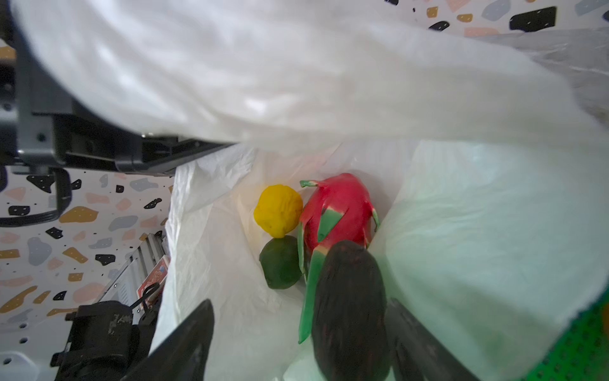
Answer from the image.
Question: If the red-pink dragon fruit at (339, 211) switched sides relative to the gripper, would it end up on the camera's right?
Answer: No

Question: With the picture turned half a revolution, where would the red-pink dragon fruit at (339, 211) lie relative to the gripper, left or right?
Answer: Left

